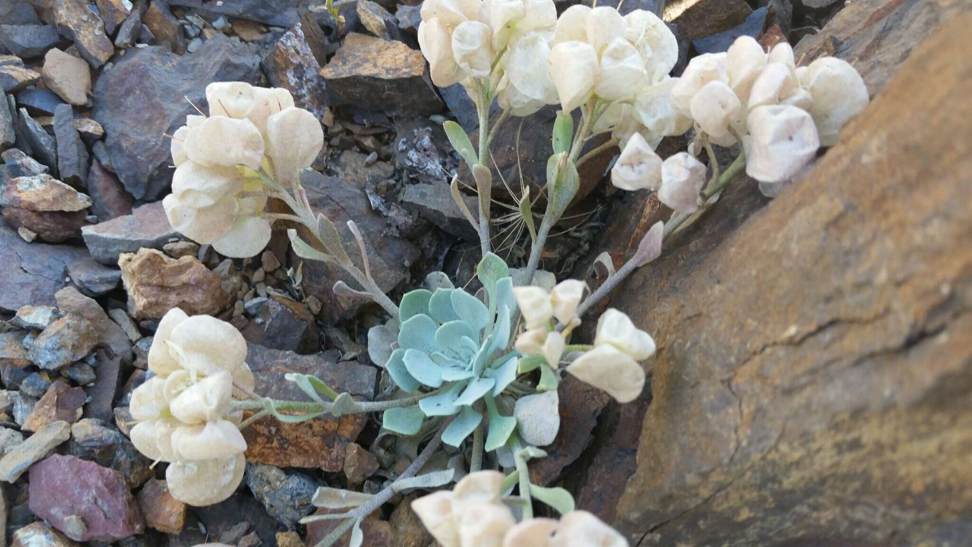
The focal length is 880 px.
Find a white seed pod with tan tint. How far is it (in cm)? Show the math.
Location: (833, 95)
Edge pixels: (832, 57), (835, 143)
Size in pixels = √((835 − 832)² + (143 − 57)²) = 86 px
Real size ≈ 1.5 cm
Distance from the camera = focal length × real size / size in pixels = 880 × 1.5 / 86 = 15.3 cm
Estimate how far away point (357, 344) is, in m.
0.216
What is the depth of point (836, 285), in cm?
13.3
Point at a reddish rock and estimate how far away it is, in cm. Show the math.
Location: (84, 499)
Edge pixels: (30, 474), (144, 528)
Size in pixels = √((144 − 30)² + (528 − 474)²) = 126 px
Real size ≈ 2.6 cm
Distance from the camera = focal length × real size / size in pixels = 880 × 2.6 / 126 = 18.2 cm
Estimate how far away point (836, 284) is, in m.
0.133
